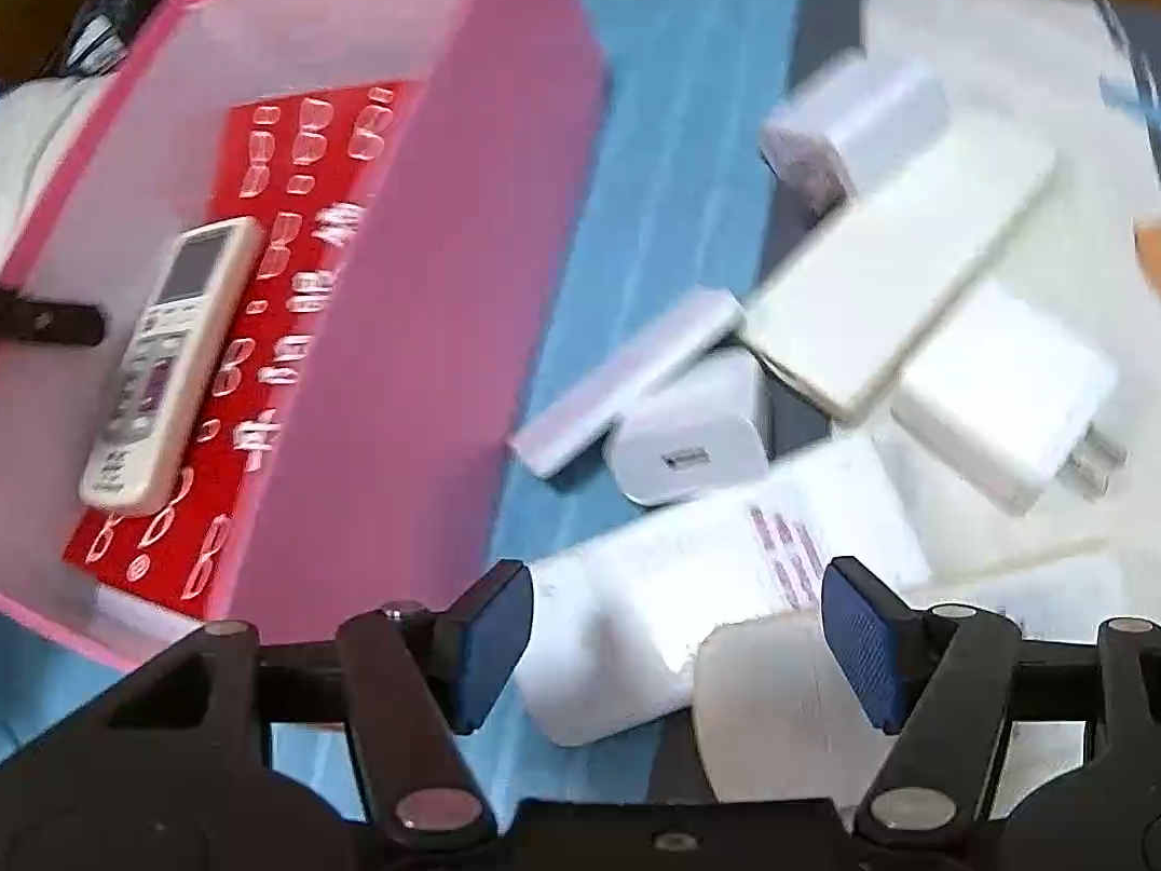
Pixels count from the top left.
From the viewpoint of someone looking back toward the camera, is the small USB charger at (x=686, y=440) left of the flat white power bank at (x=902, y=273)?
no

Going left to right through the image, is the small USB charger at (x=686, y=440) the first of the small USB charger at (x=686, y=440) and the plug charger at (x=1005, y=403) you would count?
yes

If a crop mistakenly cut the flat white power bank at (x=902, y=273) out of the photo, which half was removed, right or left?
right

